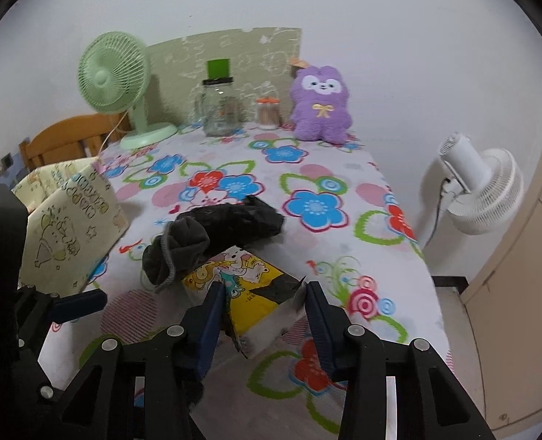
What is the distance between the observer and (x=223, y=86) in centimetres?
43.3

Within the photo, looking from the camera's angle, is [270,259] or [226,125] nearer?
[270,259]

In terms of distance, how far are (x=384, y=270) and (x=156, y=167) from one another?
0.40 meters

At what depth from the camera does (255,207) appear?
0.638 ft

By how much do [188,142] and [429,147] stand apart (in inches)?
27.80

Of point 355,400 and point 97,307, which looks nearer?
point 355,400

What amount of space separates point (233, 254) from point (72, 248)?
164 mm

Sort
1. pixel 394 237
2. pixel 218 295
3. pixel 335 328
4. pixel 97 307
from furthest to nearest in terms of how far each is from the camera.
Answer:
pixel 394 237, pixel 97 307, pixel 218 295, pixel 335 328

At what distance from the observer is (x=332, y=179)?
33.5 centimetres

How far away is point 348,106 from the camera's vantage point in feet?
1.79

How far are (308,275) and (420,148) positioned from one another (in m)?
0.64

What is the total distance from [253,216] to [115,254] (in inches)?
6.51

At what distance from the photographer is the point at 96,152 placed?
0.66 meters

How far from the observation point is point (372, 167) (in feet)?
1.26

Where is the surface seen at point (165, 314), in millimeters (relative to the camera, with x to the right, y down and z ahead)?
(-87, 77, 159)

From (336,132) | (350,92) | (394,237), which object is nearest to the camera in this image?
(394,237)

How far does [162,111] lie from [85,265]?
0.61 meters

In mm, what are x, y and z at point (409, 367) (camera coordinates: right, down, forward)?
(49, 51, 55)

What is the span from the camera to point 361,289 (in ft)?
0.60

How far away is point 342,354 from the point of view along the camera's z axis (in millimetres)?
66

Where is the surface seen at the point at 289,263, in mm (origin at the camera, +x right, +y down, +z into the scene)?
(17, 40, 206)

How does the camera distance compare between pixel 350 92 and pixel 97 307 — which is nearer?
pixel 97 307

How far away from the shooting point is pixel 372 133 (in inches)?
22.84
